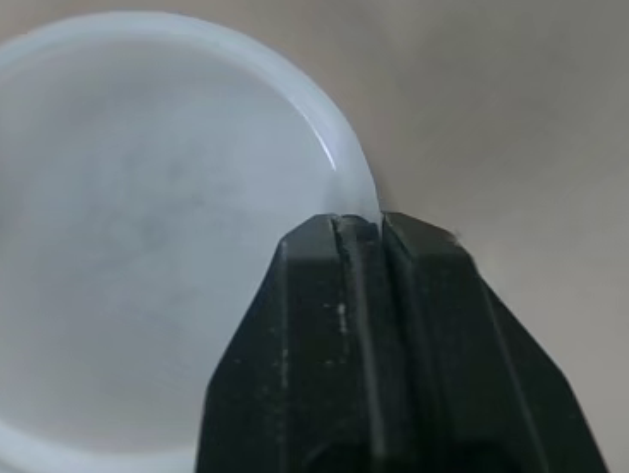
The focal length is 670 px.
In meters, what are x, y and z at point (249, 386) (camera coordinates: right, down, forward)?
(-0.006, 0.013, 0.062)

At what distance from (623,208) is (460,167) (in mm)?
30

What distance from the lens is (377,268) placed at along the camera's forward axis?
0.079m

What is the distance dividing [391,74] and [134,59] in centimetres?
3.8

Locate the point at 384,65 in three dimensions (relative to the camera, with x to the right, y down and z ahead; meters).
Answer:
(0.011, -0.026, 0.100)

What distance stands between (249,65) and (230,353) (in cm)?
4.8

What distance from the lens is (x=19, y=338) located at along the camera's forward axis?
0.102m

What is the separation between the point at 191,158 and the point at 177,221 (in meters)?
0.010

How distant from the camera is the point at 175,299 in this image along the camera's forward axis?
108mm

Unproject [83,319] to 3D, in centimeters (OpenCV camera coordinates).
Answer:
(-3.6, 1.3, 10.5)

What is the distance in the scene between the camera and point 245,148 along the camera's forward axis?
0.103 meters

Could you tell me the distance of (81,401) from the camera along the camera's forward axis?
10.5cm

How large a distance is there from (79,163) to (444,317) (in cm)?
6.3

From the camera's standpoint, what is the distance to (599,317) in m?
0.117

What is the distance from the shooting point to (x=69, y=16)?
91mm

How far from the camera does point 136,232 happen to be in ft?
0.348

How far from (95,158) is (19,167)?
1.1 centimetres

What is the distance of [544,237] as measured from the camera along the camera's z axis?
0.364 ft
